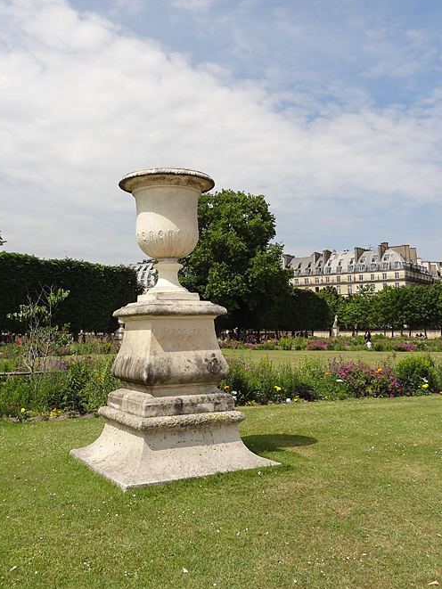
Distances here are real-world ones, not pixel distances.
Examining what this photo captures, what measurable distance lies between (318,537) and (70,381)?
21.8 ft

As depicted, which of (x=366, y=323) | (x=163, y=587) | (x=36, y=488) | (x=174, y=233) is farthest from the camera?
(x=366, y=323)

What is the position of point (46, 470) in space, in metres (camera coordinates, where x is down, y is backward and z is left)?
(1.70, -5.07, 1.69)

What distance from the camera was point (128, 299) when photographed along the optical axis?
32.8 meters

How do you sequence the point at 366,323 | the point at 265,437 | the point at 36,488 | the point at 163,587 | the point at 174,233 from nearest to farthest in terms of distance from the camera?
the point at 163,587 → the point at 36,488 → the point at 174,233 → the point at 265,437 → the point at 366,323

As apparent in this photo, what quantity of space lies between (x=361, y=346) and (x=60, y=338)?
872 inches

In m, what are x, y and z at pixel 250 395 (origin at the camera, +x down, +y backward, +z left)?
(1.97, -10.47, -0.57)

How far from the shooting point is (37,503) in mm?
4118

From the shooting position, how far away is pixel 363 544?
3.48m

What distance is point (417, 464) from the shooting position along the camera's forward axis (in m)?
5.43

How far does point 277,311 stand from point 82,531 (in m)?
45.1

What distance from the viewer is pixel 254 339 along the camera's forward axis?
38342mm

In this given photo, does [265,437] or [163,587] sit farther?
[265,437]

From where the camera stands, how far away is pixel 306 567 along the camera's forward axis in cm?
315

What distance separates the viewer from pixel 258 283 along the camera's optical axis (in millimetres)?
36471

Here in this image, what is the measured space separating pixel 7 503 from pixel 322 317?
50.9 metres

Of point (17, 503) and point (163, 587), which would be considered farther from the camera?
point (17, 503)

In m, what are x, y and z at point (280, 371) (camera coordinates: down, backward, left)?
(1.73, -12.09, -1.32)

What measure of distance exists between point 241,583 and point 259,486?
1680mm

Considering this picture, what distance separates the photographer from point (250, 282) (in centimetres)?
3659

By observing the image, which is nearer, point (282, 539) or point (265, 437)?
point (282, 539)

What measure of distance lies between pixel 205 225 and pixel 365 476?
3484 centimetres

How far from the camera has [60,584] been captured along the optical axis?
2.89 metres
